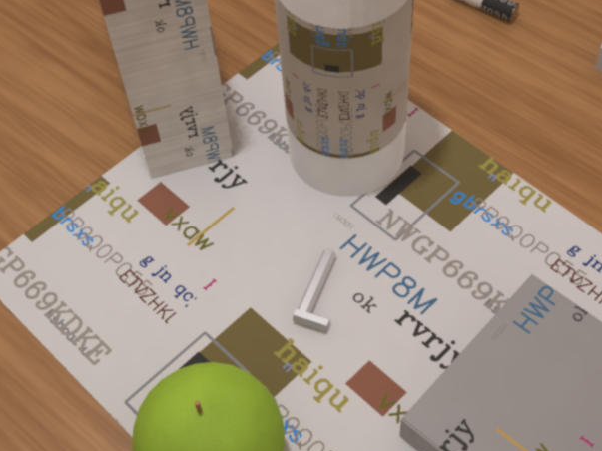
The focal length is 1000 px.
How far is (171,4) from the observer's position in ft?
1.759

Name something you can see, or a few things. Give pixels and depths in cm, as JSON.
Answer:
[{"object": "hex key", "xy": [313, 293], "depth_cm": 58.9}]

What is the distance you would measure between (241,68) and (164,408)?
0.295 meters

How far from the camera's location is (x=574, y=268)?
0.598 m

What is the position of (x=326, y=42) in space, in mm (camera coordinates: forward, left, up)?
(521, -14, 96)

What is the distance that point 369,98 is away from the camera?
560 mm

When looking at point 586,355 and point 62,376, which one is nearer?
point 586,355

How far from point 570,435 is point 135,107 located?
30.8 centimetres

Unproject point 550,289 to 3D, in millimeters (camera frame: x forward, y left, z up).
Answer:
(563, -142, -37)

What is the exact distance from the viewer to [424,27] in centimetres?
71.7

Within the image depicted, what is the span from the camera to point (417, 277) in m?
0.600

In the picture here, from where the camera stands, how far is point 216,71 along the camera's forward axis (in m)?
0.588

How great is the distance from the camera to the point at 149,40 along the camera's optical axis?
553mm

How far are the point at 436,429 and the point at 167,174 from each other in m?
0.249

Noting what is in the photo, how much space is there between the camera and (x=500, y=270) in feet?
1.968

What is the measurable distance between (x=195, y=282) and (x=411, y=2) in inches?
8.32
